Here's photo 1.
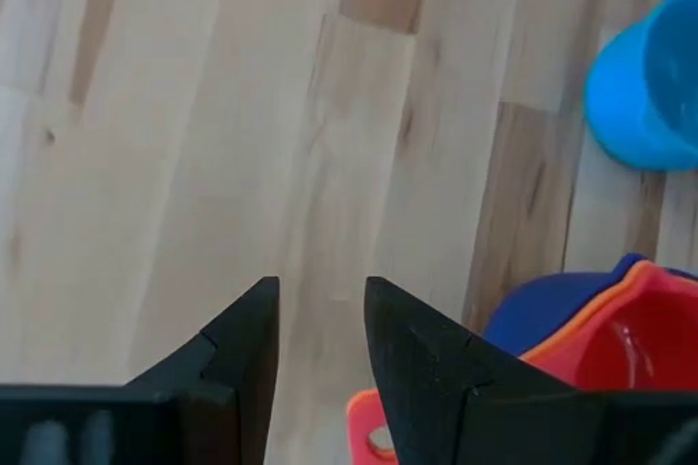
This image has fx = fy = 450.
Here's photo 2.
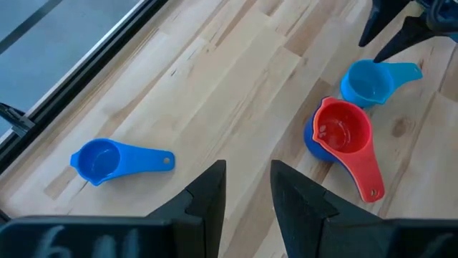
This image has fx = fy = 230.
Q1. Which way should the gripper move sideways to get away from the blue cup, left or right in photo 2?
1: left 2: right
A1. 2

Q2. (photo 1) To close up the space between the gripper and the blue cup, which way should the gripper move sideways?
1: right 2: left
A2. 1

